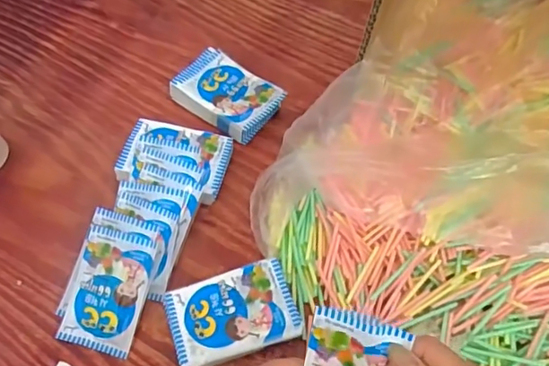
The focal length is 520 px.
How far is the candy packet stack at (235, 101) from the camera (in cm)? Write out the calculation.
Endpoints: (184, 68), (268, 121)
Physical size ≈ 11.0 cm
Size in pixels = √((268 − 184)² + (121 − 68)²) = 99 px
Depth = focal length × physical size / size in pixels = 520 × 11.0 / 99 = 57.8 cm
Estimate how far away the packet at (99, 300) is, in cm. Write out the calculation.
Endpoints: (127, 233), (91, 349)
Physical size ≈ 10.7 cm
Size in pixels = √((127 − 91)² + (349 − 233)²) = 121 px
Depth = focal length × physical size / size in pixels = 520 × 10.7 / 121 = 46.0 cm
